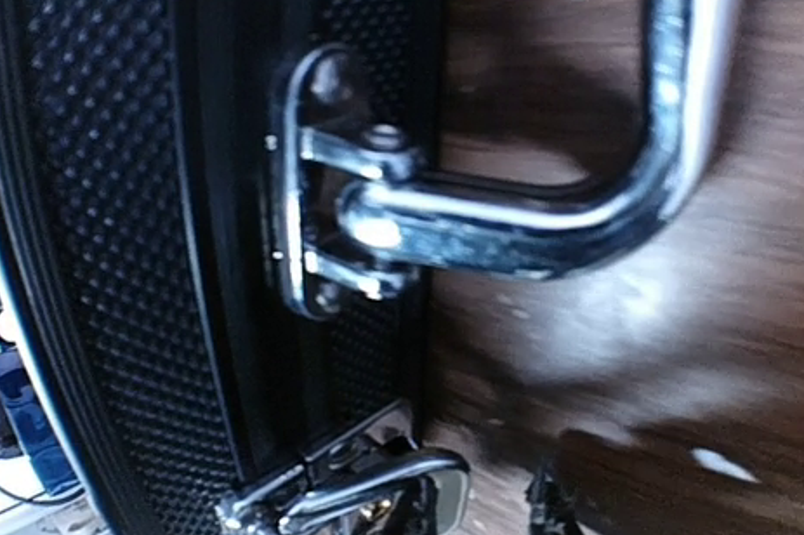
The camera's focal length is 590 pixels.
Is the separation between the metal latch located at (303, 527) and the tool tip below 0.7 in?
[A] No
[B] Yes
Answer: [A]
